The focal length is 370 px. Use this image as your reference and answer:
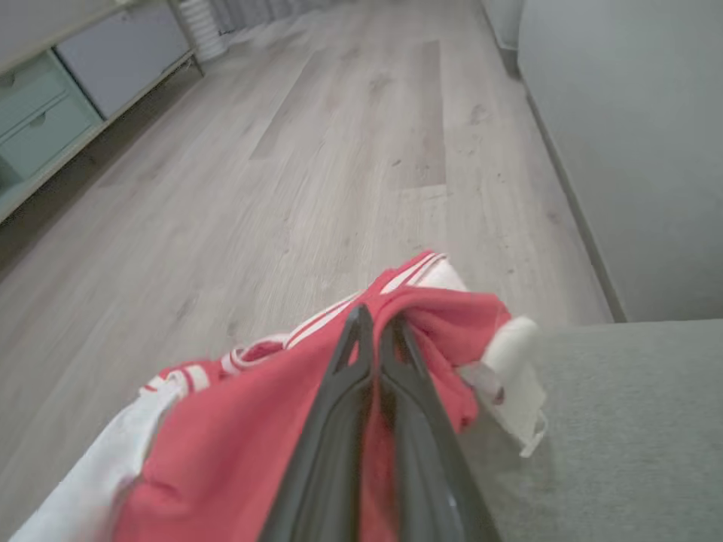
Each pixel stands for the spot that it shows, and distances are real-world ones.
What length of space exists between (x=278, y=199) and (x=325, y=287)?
1.483ft

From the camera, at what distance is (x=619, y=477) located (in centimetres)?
18.7

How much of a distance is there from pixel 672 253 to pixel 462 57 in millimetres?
1520

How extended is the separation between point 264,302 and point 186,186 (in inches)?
30.72

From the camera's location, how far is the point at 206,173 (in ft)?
4.731

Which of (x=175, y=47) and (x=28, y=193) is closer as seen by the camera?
(x=28, y=193)

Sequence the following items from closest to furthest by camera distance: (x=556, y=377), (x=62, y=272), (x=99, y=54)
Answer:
1. (x=556, y=377)
2. (x=62, y=272)
3. (x=99, y=54)

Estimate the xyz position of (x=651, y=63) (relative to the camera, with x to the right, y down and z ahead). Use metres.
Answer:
(0.438, -0.315, 0.532)

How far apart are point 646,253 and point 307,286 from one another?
0.664 meters

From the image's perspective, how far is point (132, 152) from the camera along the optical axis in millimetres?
1804

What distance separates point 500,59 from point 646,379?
1.652 metres

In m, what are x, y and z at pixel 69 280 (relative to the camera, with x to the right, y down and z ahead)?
(-0.927, 0.030, 1.174)

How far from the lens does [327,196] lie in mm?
1134

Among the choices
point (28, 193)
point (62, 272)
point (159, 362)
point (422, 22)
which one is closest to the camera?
point (159, 362)

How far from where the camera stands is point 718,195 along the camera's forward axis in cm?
36.4

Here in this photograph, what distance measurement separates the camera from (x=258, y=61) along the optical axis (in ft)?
7.741

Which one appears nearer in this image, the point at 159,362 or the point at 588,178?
the point at 588,178

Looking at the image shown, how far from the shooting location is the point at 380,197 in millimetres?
1063

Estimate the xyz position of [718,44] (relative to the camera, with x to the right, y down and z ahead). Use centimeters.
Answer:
(51.2, -32.7, 49.1)

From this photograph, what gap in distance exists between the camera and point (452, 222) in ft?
3.016

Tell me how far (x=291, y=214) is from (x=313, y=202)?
0.249 ft

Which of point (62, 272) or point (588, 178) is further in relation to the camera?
point (62, 272)

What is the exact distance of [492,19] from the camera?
1.438 metres
